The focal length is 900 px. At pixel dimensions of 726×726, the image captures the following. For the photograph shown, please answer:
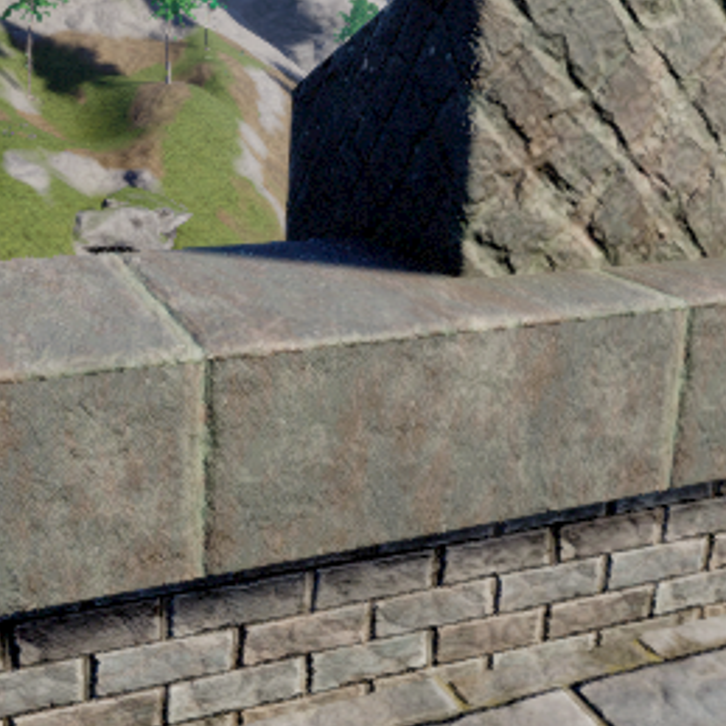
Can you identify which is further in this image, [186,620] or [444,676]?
[444,676]

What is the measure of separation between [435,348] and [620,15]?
46.1 inches

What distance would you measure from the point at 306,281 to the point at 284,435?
57 cm

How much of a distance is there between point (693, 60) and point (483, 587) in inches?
64.9

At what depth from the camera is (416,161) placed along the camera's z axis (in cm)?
271

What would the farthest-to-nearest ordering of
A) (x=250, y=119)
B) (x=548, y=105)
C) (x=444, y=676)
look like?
(x=250, y=119) > (x=444, y=676) > (x=548, y=105)

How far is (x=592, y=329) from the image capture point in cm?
243

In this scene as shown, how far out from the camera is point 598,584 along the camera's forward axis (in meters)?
2.89

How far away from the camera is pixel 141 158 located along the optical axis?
181ft

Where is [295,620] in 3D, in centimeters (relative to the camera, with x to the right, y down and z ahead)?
(-19, 64, 245)

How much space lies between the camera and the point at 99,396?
1.86 metres

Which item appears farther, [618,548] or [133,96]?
[133,96]

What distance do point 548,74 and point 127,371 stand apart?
4.82ft

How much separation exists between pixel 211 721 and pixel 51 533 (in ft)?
2.58

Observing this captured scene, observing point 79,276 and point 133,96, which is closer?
point 79,276

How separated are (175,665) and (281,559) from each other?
409 mm

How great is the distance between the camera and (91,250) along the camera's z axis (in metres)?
45.6

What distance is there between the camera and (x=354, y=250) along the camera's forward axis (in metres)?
2.88

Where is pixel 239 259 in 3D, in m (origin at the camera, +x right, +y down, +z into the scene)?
(-0.38, -0.32, 2.70)

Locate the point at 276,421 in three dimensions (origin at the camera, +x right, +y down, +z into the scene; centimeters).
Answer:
(-21, 12, 208)

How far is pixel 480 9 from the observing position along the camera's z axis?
2.38 m

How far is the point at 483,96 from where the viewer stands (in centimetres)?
246

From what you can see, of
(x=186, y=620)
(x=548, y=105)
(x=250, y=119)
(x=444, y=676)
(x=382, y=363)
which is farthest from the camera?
(x=250, y=119)
